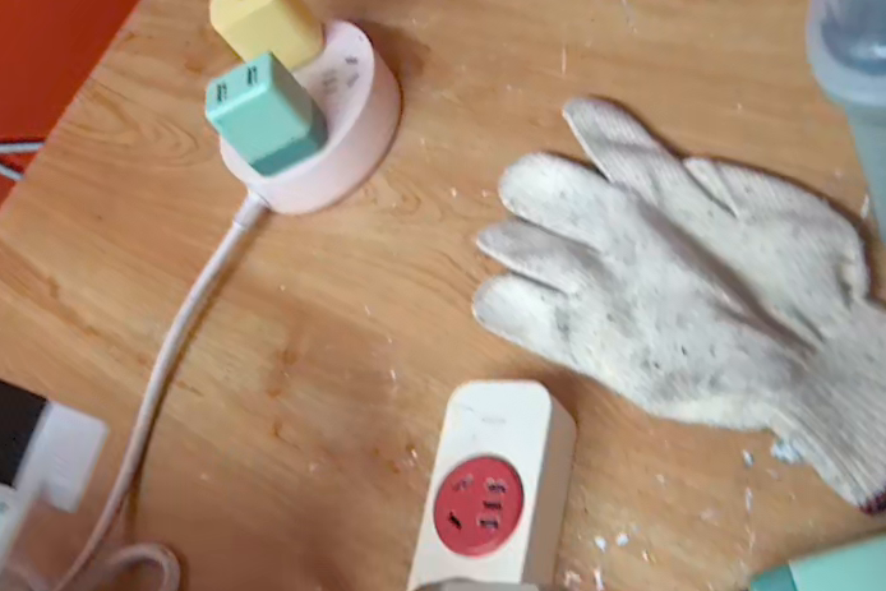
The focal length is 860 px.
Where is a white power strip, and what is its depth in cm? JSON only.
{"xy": [488, 535], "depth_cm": 31.3}
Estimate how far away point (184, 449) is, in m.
0.44
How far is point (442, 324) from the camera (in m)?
0.40
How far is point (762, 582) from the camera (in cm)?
26.4
